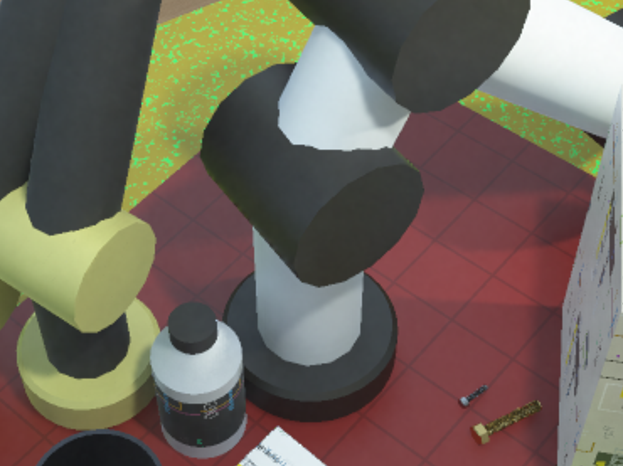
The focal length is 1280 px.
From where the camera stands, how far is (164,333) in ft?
2.62

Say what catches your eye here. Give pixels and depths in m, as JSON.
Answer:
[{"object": "bolt", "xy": [504, 421], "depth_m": 0.858}, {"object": "bottle", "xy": [199, 382], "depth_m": 0.783}]

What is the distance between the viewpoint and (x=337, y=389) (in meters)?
0.84

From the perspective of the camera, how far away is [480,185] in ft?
3.27

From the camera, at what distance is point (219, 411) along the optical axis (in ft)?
2.65

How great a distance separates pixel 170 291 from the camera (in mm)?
931

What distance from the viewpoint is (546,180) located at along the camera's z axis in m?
1.00

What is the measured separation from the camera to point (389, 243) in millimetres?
761
